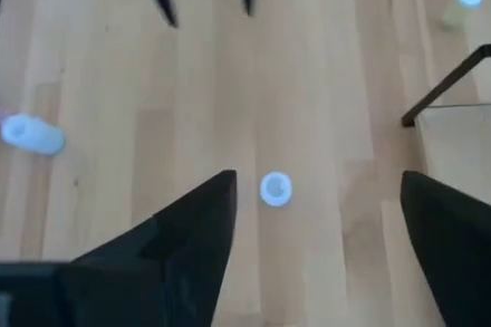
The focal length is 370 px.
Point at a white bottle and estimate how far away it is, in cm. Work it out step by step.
Location: (29, 133)
Endpoints: (27, 150), (38, 118)
Size in pixels = √((38 - 27)² + (150 - 118)²) = 34 px
True size ≈ 3.6 cm
Distance = focal length · true size / size in pixels = 370 · 3.6 / 34 = 39.2 cm
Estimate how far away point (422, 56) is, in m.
0.472
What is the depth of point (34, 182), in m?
0.414
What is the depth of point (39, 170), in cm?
41.8
